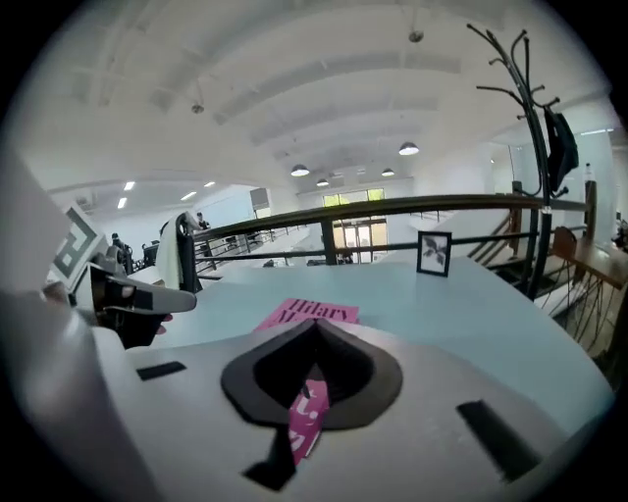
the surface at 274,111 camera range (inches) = 111.6
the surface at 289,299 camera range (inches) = 12.5
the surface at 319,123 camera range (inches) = 138.2
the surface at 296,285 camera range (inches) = 21.4
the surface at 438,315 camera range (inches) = 10.8
